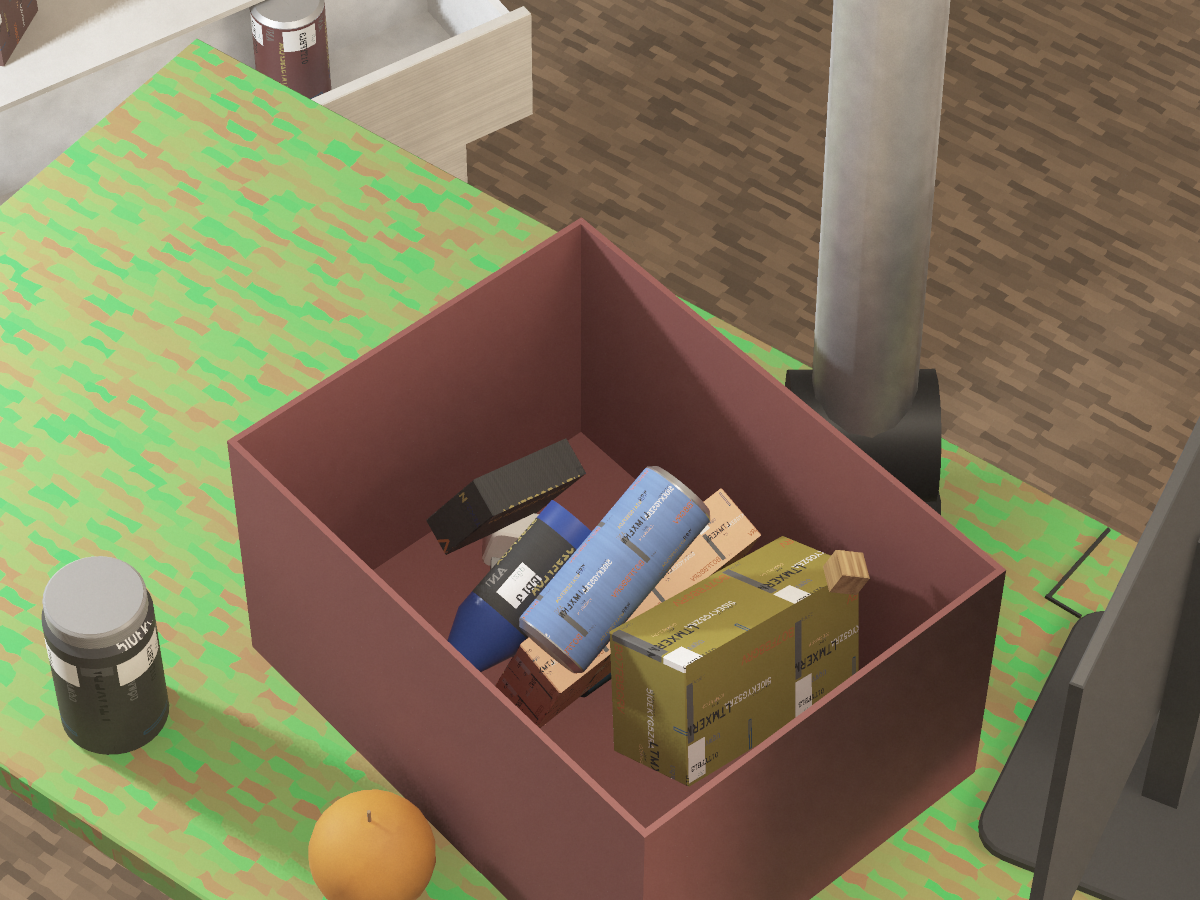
Is the jar seen at (105, 655) more than 10 ft from where the picture was taken?
A. Yes B. No
=> B
Less than 10 ft from the camera: is that where the hex key seen at (1070, 573) is?
A. No B. Yes
=> B
What distance separates the box seen at (505, 496) from the camera?
A. 4.0 ft B. 1.1 ft C. 2.1 ft D. 7.4 ft
=> D
Which one is more in the foreground, point (1166, 71) or point (638, 582)?
A. point (1166, 71) B. point (638, 582)
=> B
Checking: how far is point (734, 691) from my camera right now?
A. 4.3 ft B. 7.0 ft
=> B
